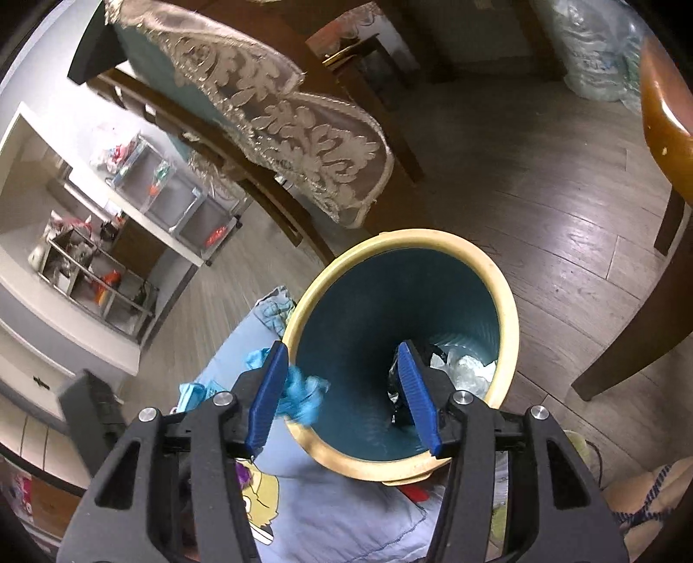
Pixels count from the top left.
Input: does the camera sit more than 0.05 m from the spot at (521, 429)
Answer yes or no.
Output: Yes
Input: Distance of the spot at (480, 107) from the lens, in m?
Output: About 0.769 m
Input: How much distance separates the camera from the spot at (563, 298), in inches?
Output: About 14.0 in
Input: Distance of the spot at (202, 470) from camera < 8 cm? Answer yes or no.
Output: Yes
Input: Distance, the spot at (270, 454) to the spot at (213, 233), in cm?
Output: About 155.5 cm
